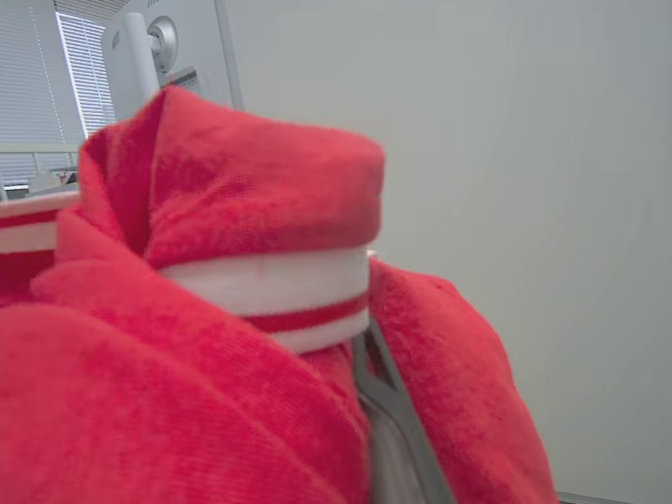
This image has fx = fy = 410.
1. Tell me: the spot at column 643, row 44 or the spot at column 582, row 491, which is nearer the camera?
spot at column 643, row 44
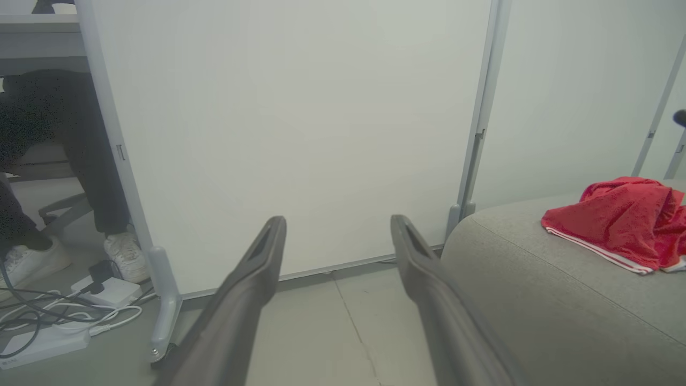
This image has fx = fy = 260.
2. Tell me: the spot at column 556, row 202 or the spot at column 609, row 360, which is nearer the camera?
spot at column 609, row 360
